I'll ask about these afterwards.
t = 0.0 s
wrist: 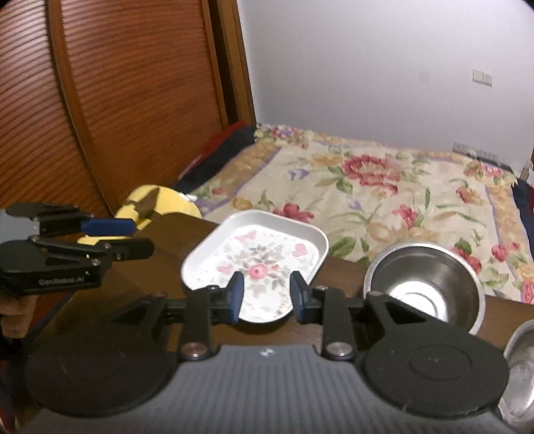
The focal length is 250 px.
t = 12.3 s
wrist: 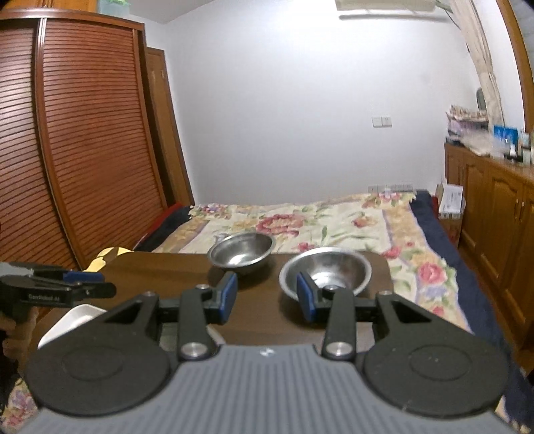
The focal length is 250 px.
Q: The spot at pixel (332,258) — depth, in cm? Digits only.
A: 38.1
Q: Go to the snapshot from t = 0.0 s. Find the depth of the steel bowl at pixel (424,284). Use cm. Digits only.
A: 21.9
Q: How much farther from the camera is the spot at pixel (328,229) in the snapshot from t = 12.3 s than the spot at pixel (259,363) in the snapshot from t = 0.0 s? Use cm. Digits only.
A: 107.6
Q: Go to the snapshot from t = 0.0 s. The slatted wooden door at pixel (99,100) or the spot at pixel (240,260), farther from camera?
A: slatted wooden door at pixel (99,100)
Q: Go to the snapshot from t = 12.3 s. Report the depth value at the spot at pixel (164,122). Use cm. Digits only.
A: 213.1
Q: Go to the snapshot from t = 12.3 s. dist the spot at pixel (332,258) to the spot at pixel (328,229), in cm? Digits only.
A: 76.8
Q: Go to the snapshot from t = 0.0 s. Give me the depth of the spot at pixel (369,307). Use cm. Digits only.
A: 7.9
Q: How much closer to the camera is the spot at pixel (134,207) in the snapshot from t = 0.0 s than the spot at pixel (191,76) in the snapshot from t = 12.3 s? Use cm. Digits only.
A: 155.9
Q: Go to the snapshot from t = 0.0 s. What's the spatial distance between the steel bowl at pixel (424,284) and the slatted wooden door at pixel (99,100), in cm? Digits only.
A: 93.9
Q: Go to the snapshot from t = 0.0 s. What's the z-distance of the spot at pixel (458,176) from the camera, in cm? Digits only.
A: 82.7
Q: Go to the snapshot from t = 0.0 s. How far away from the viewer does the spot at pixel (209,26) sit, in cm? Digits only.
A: 85.5
